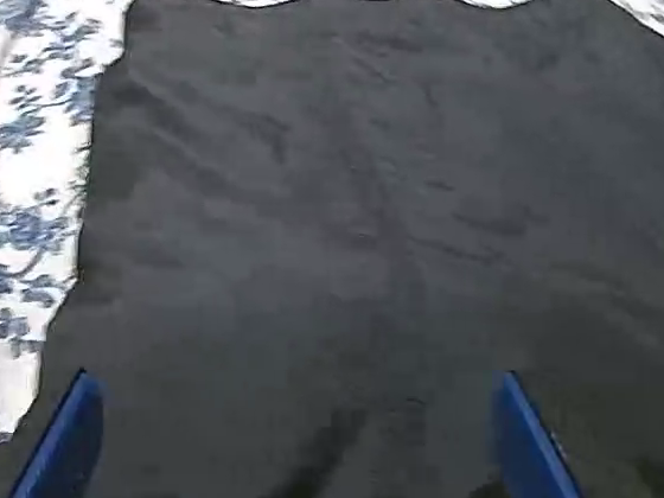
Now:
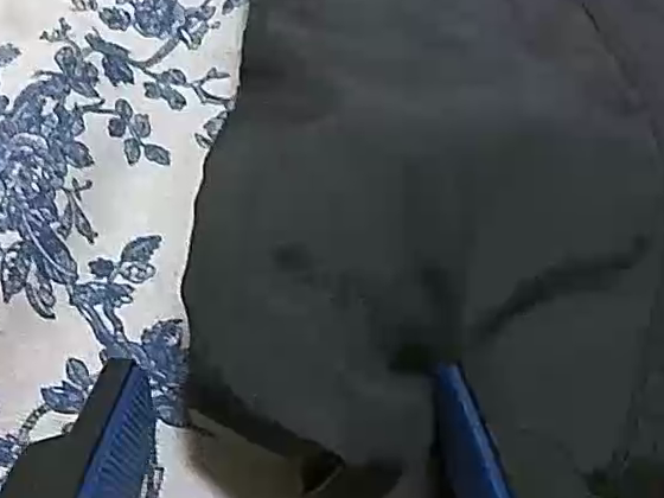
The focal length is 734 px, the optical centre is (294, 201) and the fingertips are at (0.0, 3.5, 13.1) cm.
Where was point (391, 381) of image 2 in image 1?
[176, 489]
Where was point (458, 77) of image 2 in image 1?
[226, 253]
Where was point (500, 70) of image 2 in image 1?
[259, 240]
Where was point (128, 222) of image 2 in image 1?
[19, 402]
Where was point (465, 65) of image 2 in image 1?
[233, 241]
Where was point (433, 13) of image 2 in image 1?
[216, 199]
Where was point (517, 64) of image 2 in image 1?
[272, 232]
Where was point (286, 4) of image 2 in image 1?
[104, 215]
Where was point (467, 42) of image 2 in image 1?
[238, 220]
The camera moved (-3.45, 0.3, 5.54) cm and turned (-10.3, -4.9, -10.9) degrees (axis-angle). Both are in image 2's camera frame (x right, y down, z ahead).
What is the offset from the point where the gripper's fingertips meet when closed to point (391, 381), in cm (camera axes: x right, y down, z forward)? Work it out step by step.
Match in image 1: (176, 489)
Lens distortion: too large to triangulate
Estimated depth: about 11.0 cm
Right of the camera = (x - centre x) * depth / focal length = (391 - 294) * 11.0 / 734 = 1.5 cm
Down from the camera = (y - centre y) * depth / focal length = (381 - 201) * 11.0 / 734 = 2.7 cm
Offset = (right, down, depth) - fingertips = (1.5, 2.7, 11.0) - (0.0, 3.5, 13.1) = (1.5, -0.8, -2.1) cm
Is that point where the fingertips would close? maybe
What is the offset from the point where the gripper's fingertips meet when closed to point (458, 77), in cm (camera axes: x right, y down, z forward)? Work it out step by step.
Match in image 1: (226, 253)
Lens distortion: small
With the camera's turn undone = (226, 253) rotated by (10.3, 4.9, 10.9) degrees = (293, 114)
Parallax in x = 293 - 458 = -165 px
Pixels from centre = 293 - 294 = -1 px
Depth = (focal length * move right - pixels from centre * move ahead) / parallax = (734 * (-3.45) - (-1) * 5.54) / (-165) = (-2532.3 - (-5.54)) / (-165) = -2526.76 / (-165) = 15.3 cm
Right of the camera = (x - centre x) * depth / focal length = (458 - 294) * 15.3 / 734 = 3.4 cm
Down from the camera = (y - centre y) * depth / focal length = (77 - 201) * 15.3 / 734 = -2.6 cm
Offset = (right, down, depth) - fingertips = (3.4, -2.6, 15.3) - (0.0, 3.5, 13.1) = (3.4, -6.1, 2.2) cm
Is that point where the fingertips would close? no
